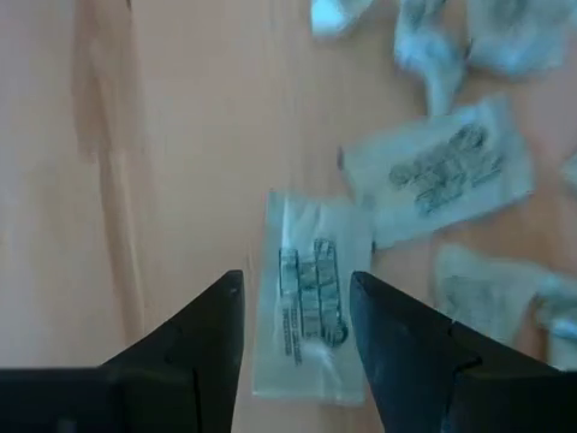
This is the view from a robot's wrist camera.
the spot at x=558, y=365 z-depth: 12.1 cm.
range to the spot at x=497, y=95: 13.3 cm.
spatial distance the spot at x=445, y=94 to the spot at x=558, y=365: 8.9 cm.
